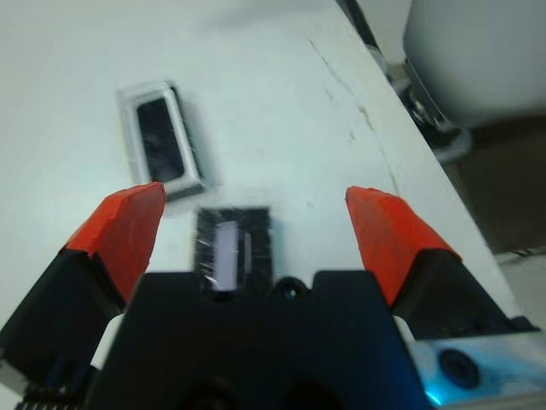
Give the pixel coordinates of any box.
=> <163, 149>
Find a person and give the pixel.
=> There isn't a person in this view.
